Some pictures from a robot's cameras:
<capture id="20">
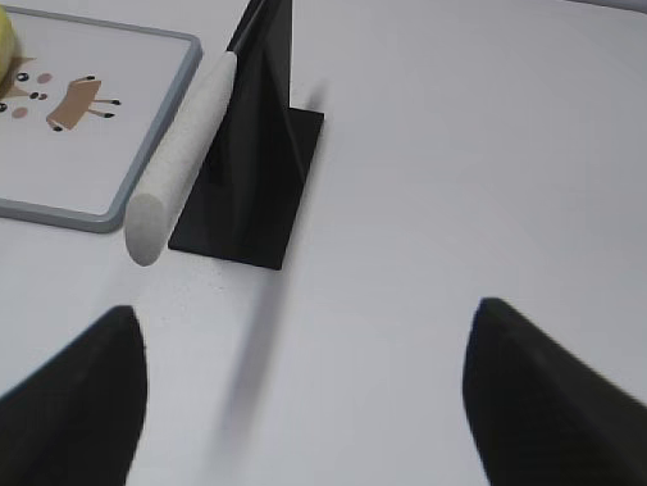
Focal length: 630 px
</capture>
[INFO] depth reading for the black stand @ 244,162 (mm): 379
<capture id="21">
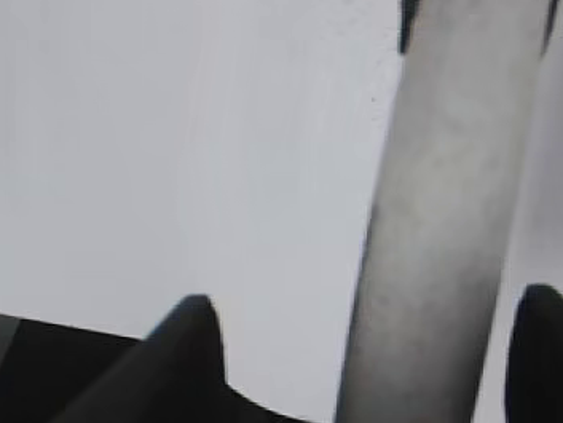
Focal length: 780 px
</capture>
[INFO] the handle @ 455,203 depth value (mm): 85
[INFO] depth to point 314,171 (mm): 250
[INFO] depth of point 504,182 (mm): 85
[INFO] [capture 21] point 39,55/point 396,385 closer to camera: point 396,385
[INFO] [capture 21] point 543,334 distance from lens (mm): 99
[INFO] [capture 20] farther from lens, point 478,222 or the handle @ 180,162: point 478,222
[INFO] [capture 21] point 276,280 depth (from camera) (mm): 275
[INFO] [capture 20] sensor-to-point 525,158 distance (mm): 495
